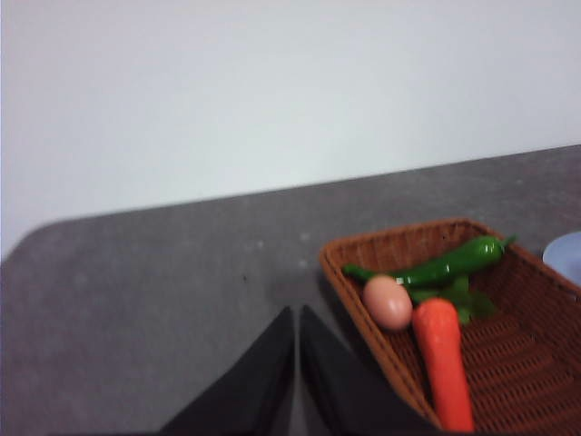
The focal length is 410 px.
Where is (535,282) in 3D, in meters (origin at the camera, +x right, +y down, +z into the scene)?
(0.223, 0.060, 0.389)

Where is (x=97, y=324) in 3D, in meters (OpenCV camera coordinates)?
(-0.224, 0.119, 0.465)

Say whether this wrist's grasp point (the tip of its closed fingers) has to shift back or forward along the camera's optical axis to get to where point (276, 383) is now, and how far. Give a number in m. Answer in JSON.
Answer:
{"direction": "back", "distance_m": 0.036}

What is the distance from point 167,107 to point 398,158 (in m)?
0.43

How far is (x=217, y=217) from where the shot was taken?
27.10 inches

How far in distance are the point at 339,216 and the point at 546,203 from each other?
0.32 m

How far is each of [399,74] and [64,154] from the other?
22.94 inches

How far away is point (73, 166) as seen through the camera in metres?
0.69

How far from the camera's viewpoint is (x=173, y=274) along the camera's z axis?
54.3cm

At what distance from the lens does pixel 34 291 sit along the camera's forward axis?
0.53m

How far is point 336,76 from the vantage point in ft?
2.32

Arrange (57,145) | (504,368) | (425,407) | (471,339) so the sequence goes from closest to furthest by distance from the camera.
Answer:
(425,407)
(504,368)
(471,339)
(57,145)

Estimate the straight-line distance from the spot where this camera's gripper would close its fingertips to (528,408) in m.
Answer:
0.28

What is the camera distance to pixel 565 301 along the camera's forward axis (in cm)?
35.8

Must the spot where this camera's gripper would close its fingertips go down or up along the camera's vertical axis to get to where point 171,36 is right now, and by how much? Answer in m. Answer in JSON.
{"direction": "up", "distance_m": 0.308}

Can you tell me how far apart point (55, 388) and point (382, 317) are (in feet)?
1.02

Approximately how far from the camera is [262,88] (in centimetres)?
69.3

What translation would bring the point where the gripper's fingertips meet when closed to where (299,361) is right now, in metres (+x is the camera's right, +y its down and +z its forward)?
(0.001, 0.105, 0.266)

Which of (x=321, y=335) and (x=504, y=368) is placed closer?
(x=321, y=335)

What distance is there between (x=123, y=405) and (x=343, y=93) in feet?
1.89

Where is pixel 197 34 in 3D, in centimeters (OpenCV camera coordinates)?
(-15.4, -28.5, 64.1)

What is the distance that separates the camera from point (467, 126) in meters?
0.80

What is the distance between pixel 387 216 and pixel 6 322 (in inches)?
20.46

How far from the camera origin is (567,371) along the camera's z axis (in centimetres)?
34.2

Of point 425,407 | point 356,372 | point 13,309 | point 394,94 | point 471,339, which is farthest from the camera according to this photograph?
point 394,94

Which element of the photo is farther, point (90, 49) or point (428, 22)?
point (428, 22)

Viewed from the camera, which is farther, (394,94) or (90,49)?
(394,94)
